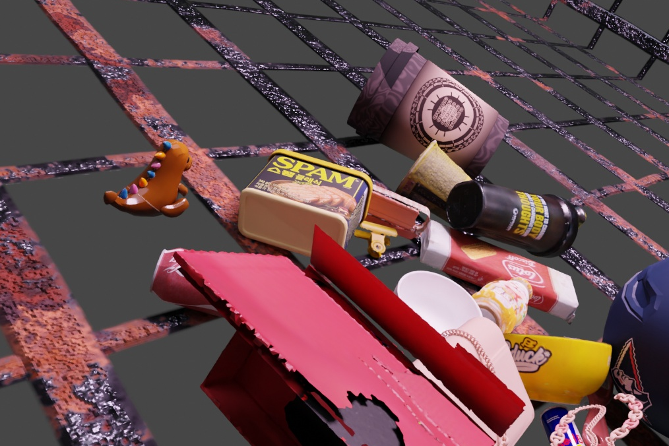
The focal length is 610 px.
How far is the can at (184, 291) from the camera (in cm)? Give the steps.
Edges: (179, 248), (216, 316)
Real span across the view ≈ 7.5 cm
Span in pixels = √((216 − 179)² + (316 − 248)²) = 77 px
Depth = focal length × real span ÷ span in pixels = 610 × 7.5 ÷ 77 = 59.4 cm
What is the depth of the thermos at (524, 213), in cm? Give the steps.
Edges: (449, 194), (576, 236)
Real span across the view ≈ 19.2 cm
Span in pixels = √((576 − 449)² + (236 − 194)²) = 134 px
Depth = focal length × real span ÷ span in pixels = 610 × 19.2 ÷ 134 = 87.4 cm
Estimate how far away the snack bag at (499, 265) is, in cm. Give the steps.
Edges: (420, 238), (578, 303)
Real span across the view ≈ 23.3 cm
Span in pixels = √((578 − 420)² + (303 − 238)²) = 171 px
Depth = focal length × real span ÷ span in pixels = 610 × 23.3 ÷ 171 = 83.1 cm
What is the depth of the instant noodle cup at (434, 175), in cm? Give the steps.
Edges: (436, 140), (403, 195)
Real span across the view ≈ 9.5 cm
Span in pixels = √((436 − 403)² + (195 − 140)²) = 64 px
Depth = focal length × real span ÷ span in pixels = 610 × 9.5 ÷ 64 = 90.5 cm
